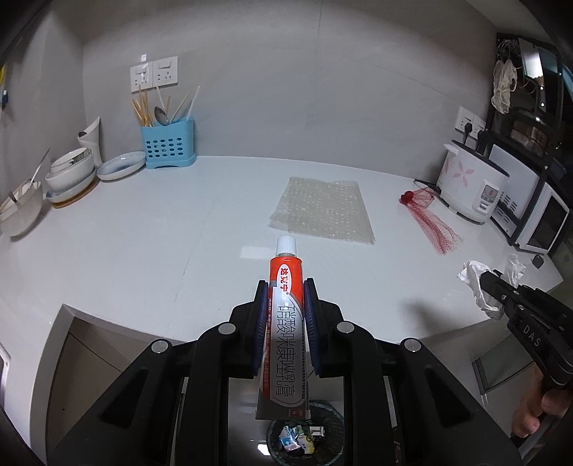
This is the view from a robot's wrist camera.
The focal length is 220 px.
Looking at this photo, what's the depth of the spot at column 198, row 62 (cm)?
Roughly 42.8cm.
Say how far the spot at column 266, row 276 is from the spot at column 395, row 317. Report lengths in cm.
Roughly 18.6cm.
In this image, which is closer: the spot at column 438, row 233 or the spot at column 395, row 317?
The spot at column 395, row 317.
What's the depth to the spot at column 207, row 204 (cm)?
Roughly 41.9cm.
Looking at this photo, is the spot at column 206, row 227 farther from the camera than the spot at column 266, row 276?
Yes.
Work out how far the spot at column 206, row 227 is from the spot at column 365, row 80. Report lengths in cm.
Roughly 55.7cm.
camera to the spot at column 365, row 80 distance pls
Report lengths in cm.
Roughly 47.0cm.
